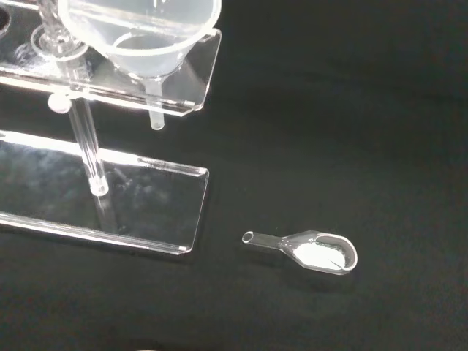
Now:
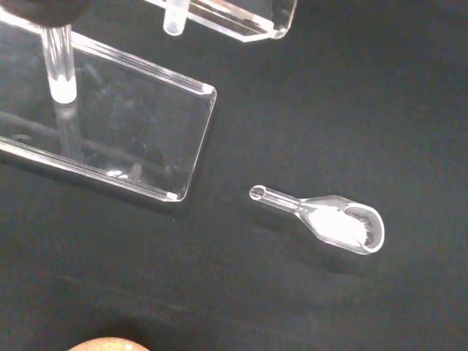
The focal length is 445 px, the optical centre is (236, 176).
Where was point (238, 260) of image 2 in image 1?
[240, 291]
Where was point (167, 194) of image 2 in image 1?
[179, 248]
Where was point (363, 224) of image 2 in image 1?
[339, 251]
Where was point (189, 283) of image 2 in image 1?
[202, 313]
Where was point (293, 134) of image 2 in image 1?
[273, 193]
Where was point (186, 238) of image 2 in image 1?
[197, 279]
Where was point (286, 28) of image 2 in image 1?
[201, 103]
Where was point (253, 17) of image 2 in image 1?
[184, 101]
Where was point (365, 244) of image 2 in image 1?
[345, 267]
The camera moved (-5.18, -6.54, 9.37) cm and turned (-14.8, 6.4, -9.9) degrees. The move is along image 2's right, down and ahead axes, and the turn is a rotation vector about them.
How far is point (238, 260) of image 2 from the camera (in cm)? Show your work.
Match in image 1: (240, 291)
Lens distortion: small
Without the rotation = (240, 291) rotated by (14.8, -6.4, 9.9) degrees = (181, 169)
Parallax in y = 169 - 260 = -91 px
Pixels from centre = 169 - 176 = -7 px
Depth = (focal length * move down - pixels from centre * move ahead) / parallax = (445 * (-6.54) - (-7) * 9.37) / (-91) = (-2910.3 - (-65.59)) / (-91) = -2844.71 / (-91) = 31.3 cm
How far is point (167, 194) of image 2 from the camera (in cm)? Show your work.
Match in image 1: (179, 248)
Lens distortion: small
Without the rotation = (179, 248) rotated by (14.8, -6.4, 9.9) degrees = (126, 118)
Parallax in y = 118 - 194 = -76 px
Pixels from centre = 118 - 176 = -58 px
Depth = (focal length * move down - pixels from centre * move ahead) / parallax = (445 * (-6.54) - (-58) * 9.37) / (-76) = (-2910.3 - (-543.46)) / (-76) = -2366.84 / (-76) = 31.1 cm
